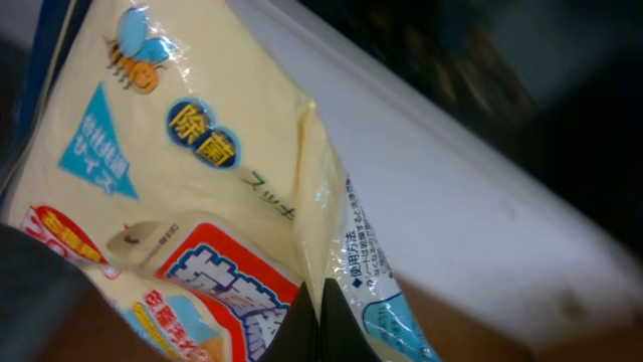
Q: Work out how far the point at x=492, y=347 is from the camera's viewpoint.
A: 91.2 cm
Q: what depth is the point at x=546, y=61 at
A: 51.8 cm
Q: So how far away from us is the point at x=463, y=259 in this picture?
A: 83.0 cm
